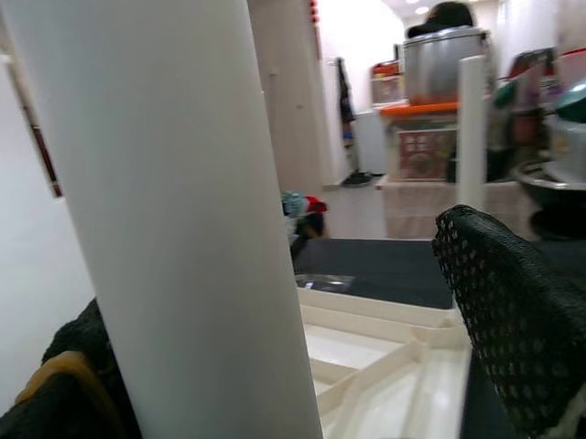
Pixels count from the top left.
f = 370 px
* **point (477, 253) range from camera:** 7.8 centimetres
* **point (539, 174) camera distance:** 95.1 centimetres
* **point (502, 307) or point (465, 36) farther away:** Point (465, 36)
